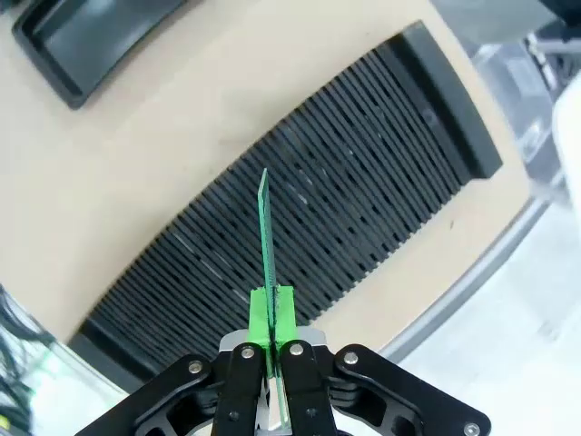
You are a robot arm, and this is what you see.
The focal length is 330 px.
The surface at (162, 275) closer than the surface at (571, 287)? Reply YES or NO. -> YES
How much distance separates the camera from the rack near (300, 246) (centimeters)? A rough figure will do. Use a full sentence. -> The distance from the camera to the rack near (300, 246) is 31 centimetres.
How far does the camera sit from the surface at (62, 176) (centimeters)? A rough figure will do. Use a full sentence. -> The surface at (62, 176) is at a depth of 27 centimetres.
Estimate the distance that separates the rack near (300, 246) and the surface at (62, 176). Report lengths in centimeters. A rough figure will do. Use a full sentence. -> The surface at (62, 176) lies at a distance from the rack near (300, 246) of about 25 centimetres.
